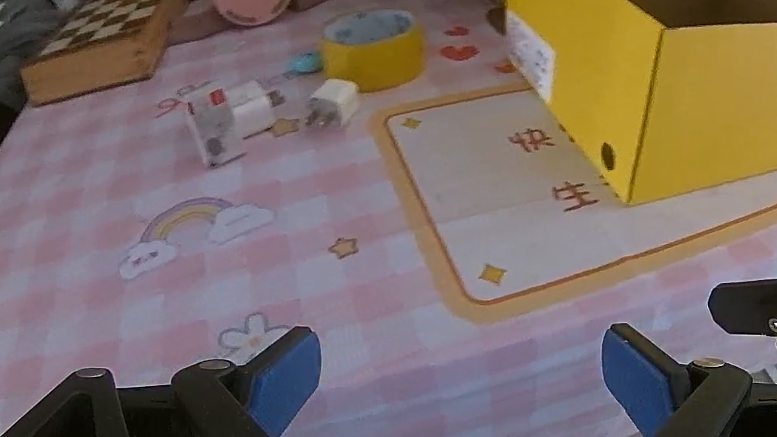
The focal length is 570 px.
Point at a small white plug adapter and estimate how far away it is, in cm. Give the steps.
Location: (332, 103)
Opposite edges: (307, 102), (359, 102)
Apparent span = 359 - 307 = 52 px
Physical span ~ 3.9 cm
Distance = focal length * physical span / apparent span = 570 * 3.9 / 52 = 42.8 cm
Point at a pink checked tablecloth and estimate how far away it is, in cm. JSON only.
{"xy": [81, 221], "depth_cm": 32.8}
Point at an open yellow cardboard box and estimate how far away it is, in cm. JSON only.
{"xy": [751, 100], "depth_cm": 31.0}
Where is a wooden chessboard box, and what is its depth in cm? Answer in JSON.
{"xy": [108, 31], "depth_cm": 46.8}
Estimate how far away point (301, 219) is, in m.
0.33
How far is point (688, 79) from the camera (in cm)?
28.6
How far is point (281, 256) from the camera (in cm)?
30.8
